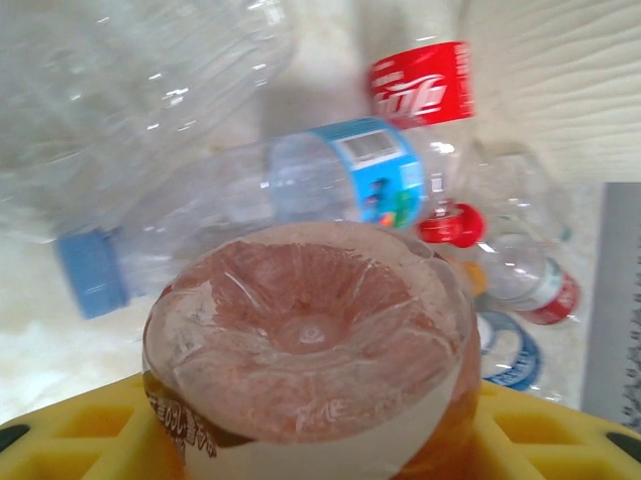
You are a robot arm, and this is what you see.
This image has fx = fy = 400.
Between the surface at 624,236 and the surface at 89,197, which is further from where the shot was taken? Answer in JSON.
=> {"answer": "surface at 624,236"}
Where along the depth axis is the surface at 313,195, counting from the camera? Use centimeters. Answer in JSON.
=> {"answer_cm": 17.8}
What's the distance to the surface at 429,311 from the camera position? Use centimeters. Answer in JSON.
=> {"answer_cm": 5.8}
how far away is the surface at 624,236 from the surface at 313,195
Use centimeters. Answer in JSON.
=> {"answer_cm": 69.9}
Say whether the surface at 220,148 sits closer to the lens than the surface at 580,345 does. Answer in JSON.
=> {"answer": true}
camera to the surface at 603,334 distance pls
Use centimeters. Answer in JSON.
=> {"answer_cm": 65.9}
